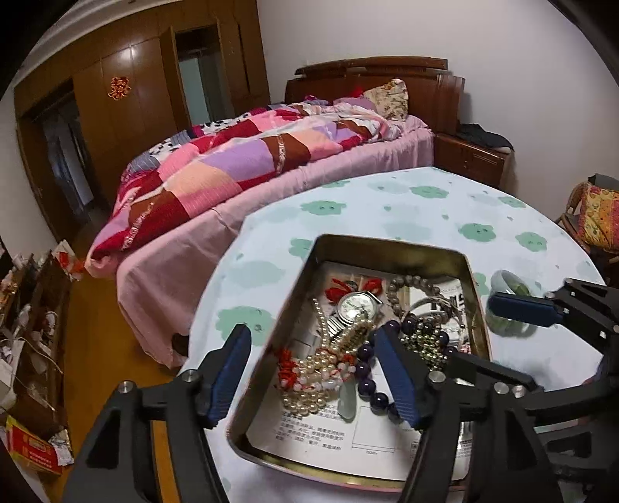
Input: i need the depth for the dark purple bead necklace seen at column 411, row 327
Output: It's roughly 17 cm from the lens.
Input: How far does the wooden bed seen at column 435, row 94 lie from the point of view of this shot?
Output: It's 119 cm away.
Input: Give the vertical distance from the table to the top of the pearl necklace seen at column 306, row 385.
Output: Its top is 2 cm up.
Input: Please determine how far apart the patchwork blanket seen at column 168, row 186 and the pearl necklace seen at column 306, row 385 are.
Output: That's roughly 85 cm.
